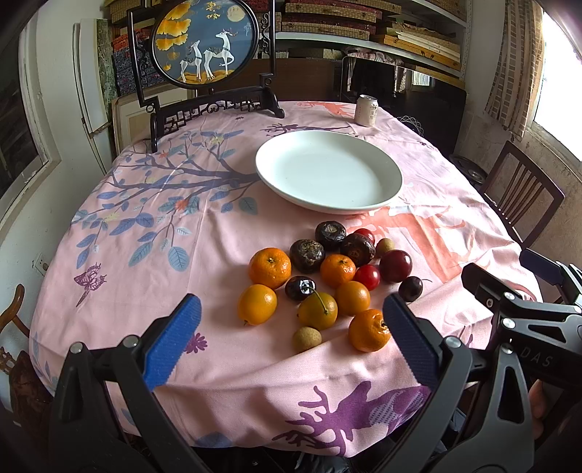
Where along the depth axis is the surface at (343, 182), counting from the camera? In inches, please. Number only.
14.4
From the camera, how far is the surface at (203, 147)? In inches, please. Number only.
18.2
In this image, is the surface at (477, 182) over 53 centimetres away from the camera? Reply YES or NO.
YES
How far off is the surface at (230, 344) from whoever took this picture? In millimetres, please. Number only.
189
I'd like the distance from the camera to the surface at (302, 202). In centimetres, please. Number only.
28.6
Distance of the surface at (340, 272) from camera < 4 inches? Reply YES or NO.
NO
